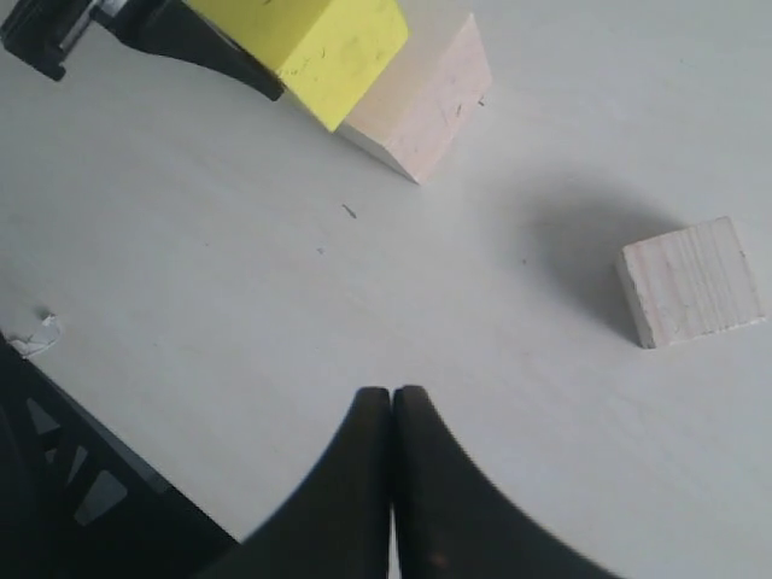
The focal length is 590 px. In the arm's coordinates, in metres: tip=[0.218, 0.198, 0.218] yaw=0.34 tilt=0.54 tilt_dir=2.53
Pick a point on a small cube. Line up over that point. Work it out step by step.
Small cube: pixel (688, 280)
Spot straight below the gripper: (513, 355)
Error right in the image ≈ 0.085 m
Error up in the image ≈ 0.041 m
Image right, in the arm's axes = (cos(yaw), sin(yaw)) = (cos(0.34), sin(0.34)) = (0.943, 0.333)
Image up, in the arm's axes = (-sin(yaw), cos(yaw)) = (-0.333, 0.943)
Move = error right * image right + error up * image up = 0.085 * (0.943, 0.333) + 0.041 * (-0.333, 0.943) = (0.067, 0.067) m
New position = tip + move = (0.218, 0.198) + (0.067, 0.067) = (0.285, 0.265) m
Distance to move = sqrt(0.067^2 + 0.067^2) = 0.095 m
Lined up before moving (within 0.02 m)? 0.095 >= 0.02, so no
